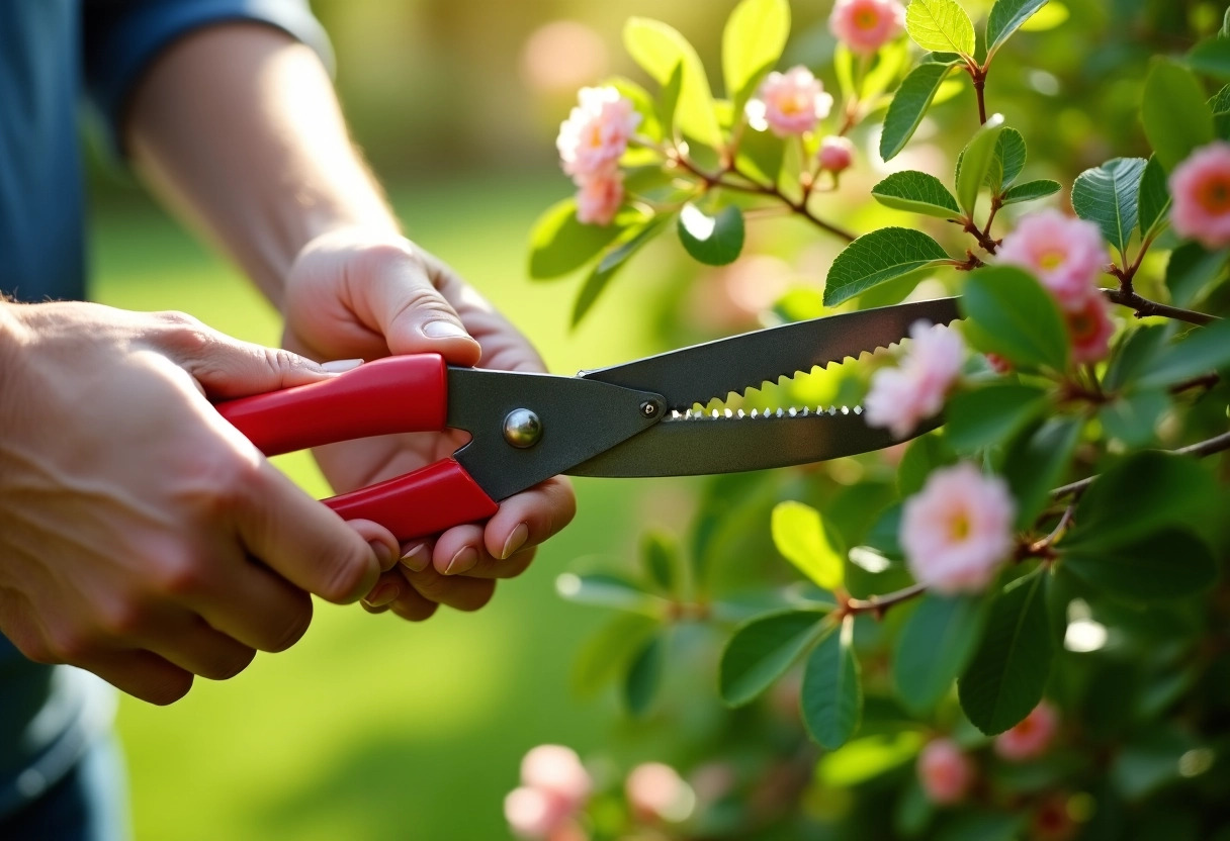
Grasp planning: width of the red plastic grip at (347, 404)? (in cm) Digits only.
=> 1.9
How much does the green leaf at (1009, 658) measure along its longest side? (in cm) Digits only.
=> 4.4
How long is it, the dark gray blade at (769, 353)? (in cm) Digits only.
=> 11.3
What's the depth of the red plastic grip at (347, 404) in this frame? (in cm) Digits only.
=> 51.0
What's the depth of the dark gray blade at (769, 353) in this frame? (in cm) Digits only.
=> 50.3
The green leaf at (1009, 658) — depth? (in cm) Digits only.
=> 43.0
